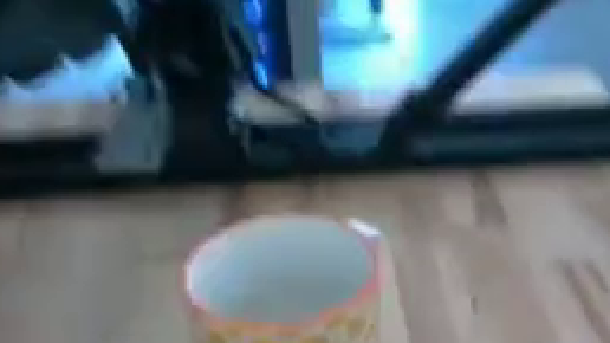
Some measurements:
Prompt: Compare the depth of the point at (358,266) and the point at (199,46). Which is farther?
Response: The point at (199,46).

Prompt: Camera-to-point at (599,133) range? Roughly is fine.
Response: 23 inches.

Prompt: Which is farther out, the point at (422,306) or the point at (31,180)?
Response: The point at (31,180).

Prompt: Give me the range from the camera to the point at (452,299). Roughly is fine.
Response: 18 inches.

